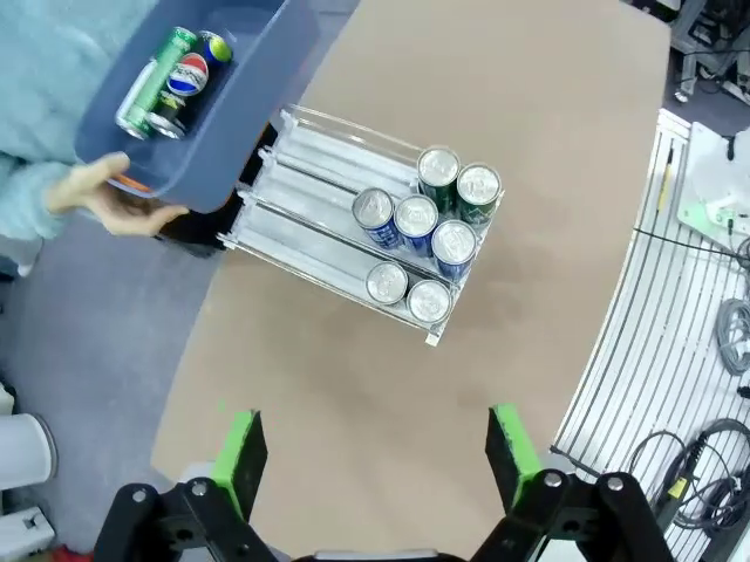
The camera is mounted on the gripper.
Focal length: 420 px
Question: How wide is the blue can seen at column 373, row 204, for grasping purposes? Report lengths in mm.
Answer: 40 millimetres.

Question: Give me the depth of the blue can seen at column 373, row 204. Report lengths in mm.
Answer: 496 millimetres.

